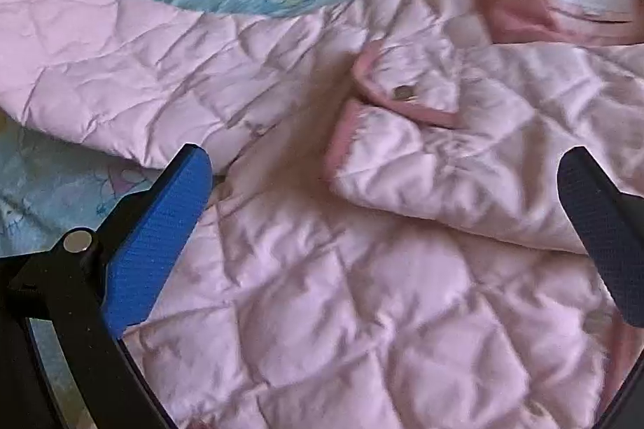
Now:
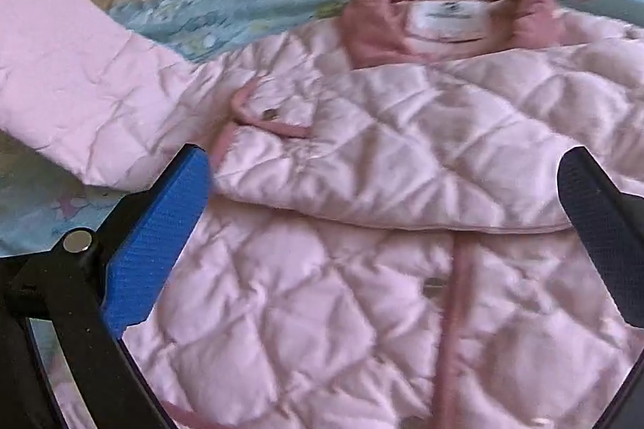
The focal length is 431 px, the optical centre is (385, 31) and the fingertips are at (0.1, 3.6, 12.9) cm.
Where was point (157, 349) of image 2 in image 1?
[241, 389]
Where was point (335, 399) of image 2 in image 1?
out of view
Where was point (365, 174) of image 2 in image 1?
[533, 182]
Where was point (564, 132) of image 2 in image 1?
out of view
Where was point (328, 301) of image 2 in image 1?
[476, 339]
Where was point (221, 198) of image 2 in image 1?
[341, 202]
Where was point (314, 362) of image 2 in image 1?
[458, 415]
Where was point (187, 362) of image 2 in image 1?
[286, 409]
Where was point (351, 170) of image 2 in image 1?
[514, 176]
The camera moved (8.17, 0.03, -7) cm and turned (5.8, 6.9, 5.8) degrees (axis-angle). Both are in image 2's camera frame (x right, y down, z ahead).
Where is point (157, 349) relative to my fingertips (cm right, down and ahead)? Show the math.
In image 1: (241, 389)
Lens distortion: large, but it has little effect on this depth
Corrected for the turn = (241, 389) rotated by (-5.8, -6.9, -5.8) degrees = (208, 508)
Parallax in y = 508 - 349 = 159 px
Pixels from centre = 508 - 31 = 477 px
Depth = (focal length * move down - pixels from centre * move ahead) / parallax = (431 * 0.03 - 477 * (-7)) / 159 = (12.93 - (-3339)) / 159 = 3351.93 / 159 = 21.1 cm
Right of the camera: about -16.3 cm
Down from the camera: about 22.7 cm
Offset = (right, down, depth) - fingertips = (-16.3, 22.7, 21.1) - (0.1, 3.6, 12.9) = (-16.4, 19.1, 8.2) cm
Between the fingers? no
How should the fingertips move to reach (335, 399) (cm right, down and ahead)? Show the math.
In image 1: out of view, so can't triangulate
Depth: about 18.0 cm
Right of the camera: about -2.9 cm
Down from the camera: about 21.4 cm
Offset = (right, down, depth) - fingertips = (-2.9, 21.4, 18.0) - (0.1, 3.6, 12.9) = (-3.0, 17.8, 5.1) cm
Between the fingers? no
